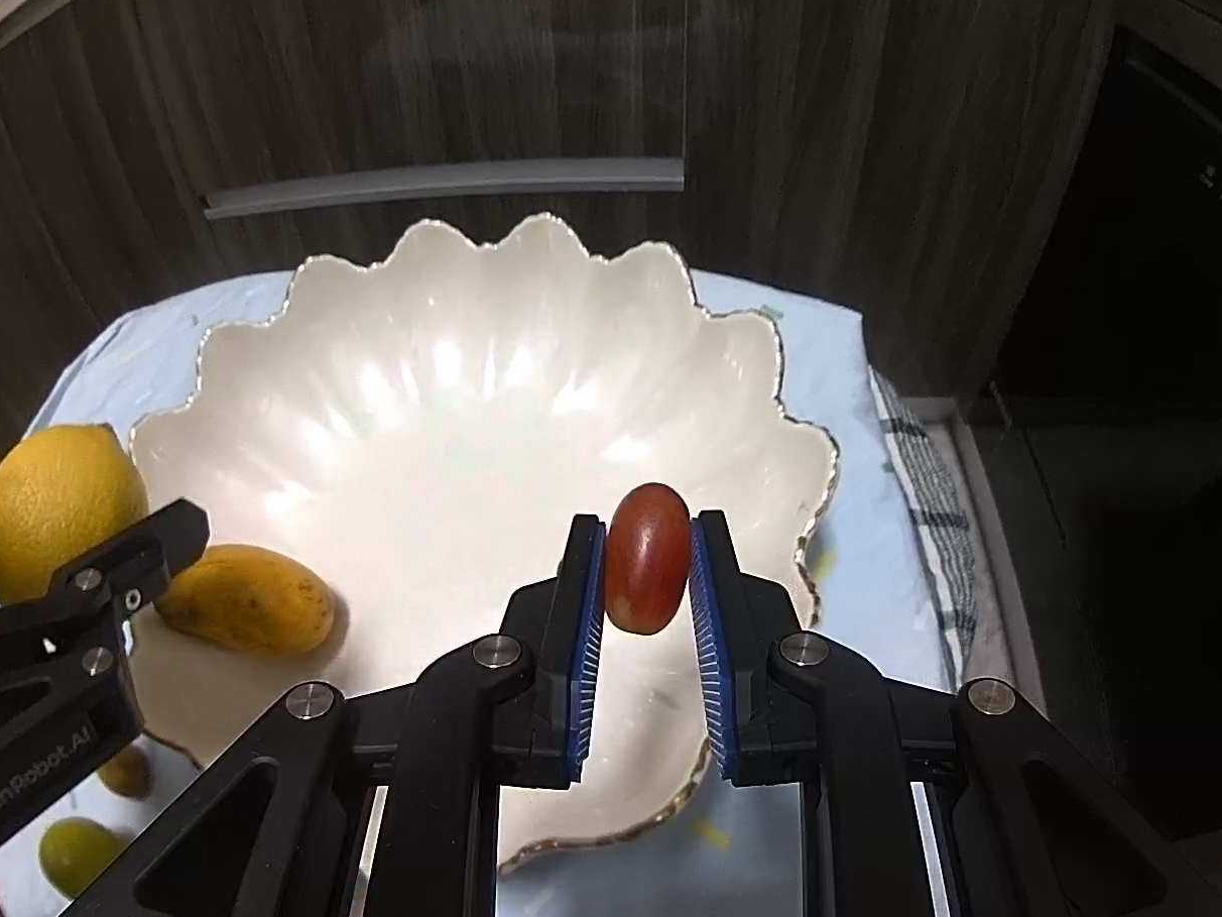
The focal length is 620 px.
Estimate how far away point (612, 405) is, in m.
0.282
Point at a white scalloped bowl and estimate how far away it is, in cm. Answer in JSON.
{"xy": [414, 431], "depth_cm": 28.7}
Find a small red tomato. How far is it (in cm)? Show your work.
Location: (644, 554)
Opposite edges: (645, 634), (649, 483)
Size in pixels = √((649 − 645)² + (634 − 483)²) = 151 px
Actual size ≈ 2.9 cm
Distance from the camera = focal length × actual size ÷ size in pixels = 620 × 2.9 ÷ 151 = 11.9 cm
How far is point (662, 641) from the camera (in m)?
0.208
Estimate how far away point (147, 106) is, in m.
0.501
